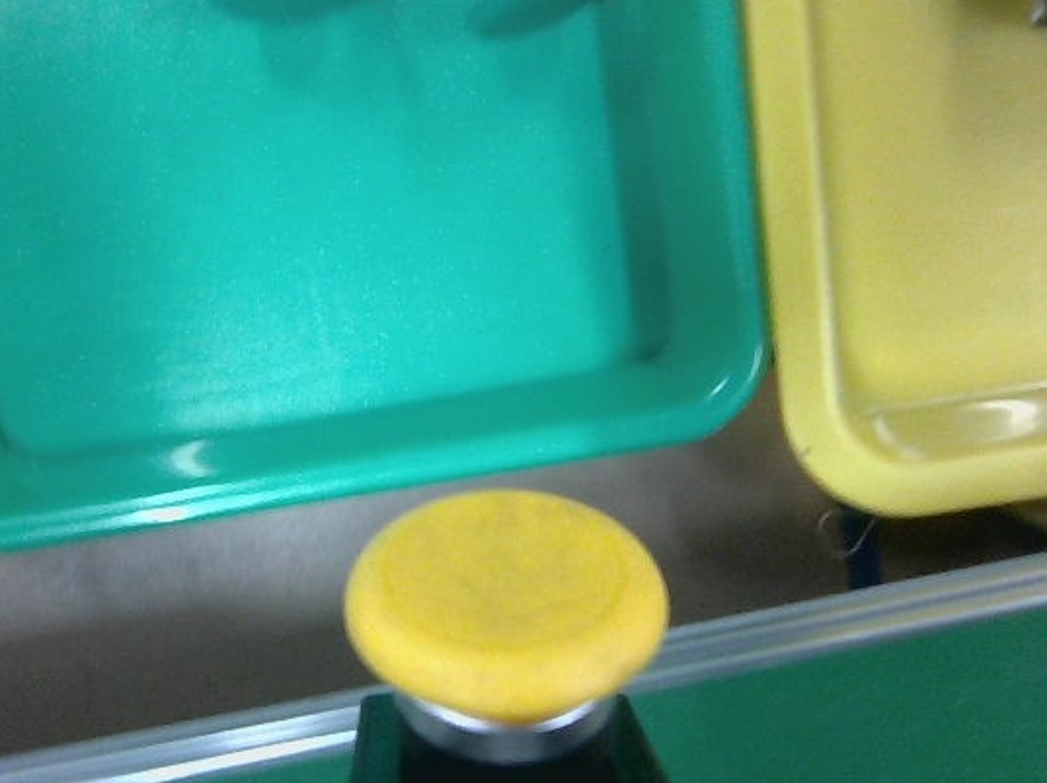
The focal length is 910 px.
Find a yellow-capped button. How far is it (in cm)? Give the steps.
Pixel: (507, 606)
Endpoints: (362, 555), (654, 652)
Apparent span = sqrt((654 - 362)**2 + (652 - 555)**2) = 308 px
Real span ~ 4.5 cm
Distance = focal length * real span / apparent span = 910 * 4.5 / 308 = 13.3 cm
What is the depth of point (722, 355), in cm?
25.1
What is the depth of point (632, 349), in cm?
27.0
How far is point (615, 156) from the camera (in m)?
0.261
